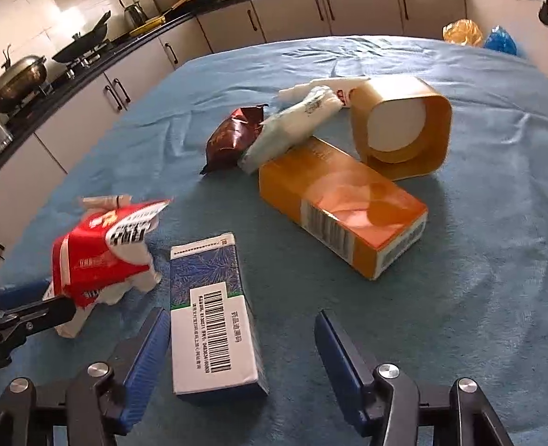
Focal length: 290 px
- measured distance pixel [85, 293] to pixel [339, 297] (inches): 6.2
- farther item, pixel [339, 297] vs pixel [381, 136]: pixel [381, 136]
- which nearer pixel [317, 97] vs pixel [164, 233]: pixel [317, 97]
- depth at pixel [85, 293] (inches): 6.0
- pixel [91, 142] depth (from camera) (inches): 35.7
- d(pixel [381, 136], pixel [164, 233]) (inches): 6.7
- pixel [464, 252] distance to camera (inches): 5.5
